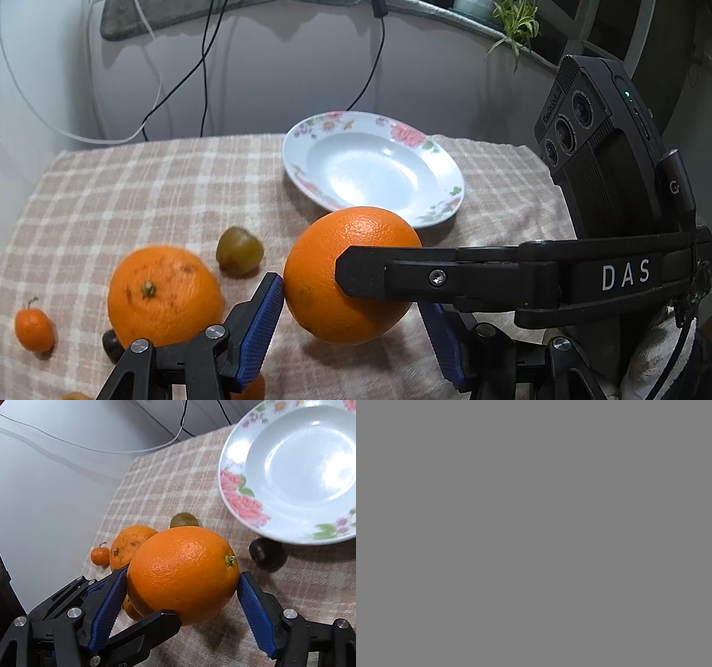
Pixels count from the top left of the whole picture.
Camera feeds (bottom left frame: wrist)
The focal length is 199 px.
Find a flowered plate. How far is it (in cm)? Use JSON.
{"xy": [243, 500], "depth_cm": 15.4}
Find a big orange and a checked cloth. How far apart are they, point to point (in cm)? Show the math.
Big orange: pixel (182, 575), depth ≈ 9.5 cm
Checked cloth: pixel (323, 609), depth ≈ 9.5 cm
Gap across the image ≈ 9.7 cm
Depth gap = 9.5 − 9.5 = 0.0 cm
Distance = √(gap across the image² + depth gap²) = √(9.7² + 0.0²) = 9.7 cm
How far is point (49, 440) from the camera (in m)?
0.350
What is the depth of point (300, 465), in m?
0.148
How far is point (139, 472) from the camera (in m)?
0.416
